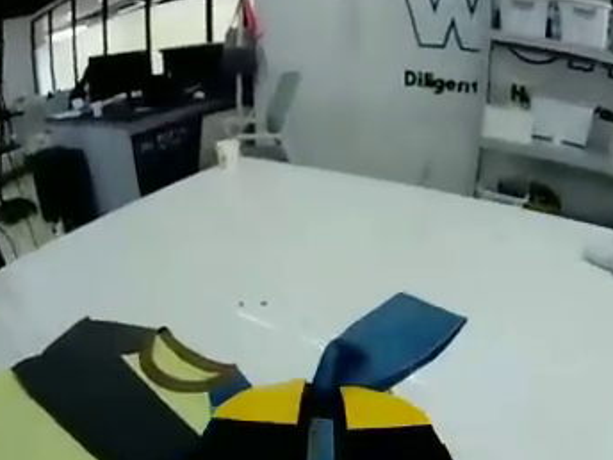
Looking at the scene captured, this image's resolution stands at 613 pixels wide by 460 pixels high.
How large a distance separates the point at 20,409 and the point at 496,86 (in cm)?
264.1

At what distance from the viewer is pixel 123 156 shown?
6.952 feet

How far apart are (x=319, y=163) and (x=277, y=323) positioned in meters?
2.285

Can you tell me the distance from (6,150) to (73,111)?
196.2cm

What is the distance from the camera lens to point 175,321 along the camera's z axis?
49.1 centimetres

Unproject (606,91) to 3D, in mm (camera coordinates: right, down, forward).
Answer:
(1934, -858, 1735)

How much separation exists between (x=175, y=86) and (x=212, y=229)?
2.484 metres

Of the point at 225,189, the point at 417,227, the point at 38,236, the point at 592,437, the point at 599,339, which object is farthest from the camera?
the point at 38,236

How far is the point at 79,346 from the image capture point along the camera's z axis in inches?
16.39

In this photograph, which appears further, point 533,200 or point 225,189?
point 533,200

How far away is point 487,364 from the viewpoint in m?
0.412

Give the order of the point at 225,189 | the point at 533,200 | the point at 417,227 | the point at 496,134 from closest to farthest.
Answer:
1. the point at 417,227
2. the point at 225,189
3. the point at 496,134
4. the point at 533,200

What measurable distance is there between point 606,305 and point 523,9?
64.76 inches

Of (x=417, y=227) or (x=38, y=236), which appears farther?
(x=38, y=236)

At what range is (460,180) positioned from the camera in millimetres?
2483

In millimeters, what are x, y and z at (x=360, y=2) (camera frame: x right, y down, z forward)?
(380, -1587, 2282)

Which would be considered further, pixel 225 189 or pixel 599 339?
pixel 225 189

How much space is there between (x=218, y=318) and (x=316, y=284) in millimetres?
161

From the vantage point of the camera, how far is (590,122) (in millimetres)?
1650

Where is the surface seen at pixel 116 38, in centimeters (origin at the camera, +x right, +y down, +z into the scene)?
(-251.9, -248.7, 404.9)

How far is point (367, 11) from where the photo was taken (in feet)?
7.493

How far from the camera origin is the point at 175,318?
0.499 m

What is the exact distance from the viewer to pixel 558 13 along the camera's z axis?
1.326 m
